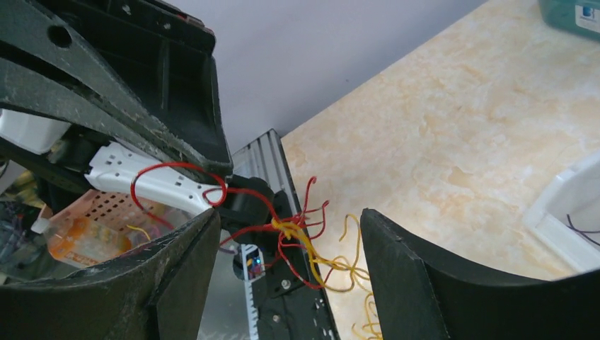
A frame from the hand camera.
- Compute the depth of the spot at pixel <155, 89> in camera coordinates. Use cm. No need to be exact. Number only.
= 14
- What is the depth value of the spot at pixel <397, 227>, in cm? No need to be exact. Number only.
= 11
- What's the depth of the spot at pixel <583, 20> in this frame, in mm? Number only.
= 423
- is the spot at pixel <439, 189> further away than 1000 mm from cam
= Nope.
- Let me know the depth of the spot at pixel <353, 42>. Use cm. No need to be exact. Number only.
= 65
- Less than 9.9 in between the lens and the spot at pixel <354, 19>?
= Nope.
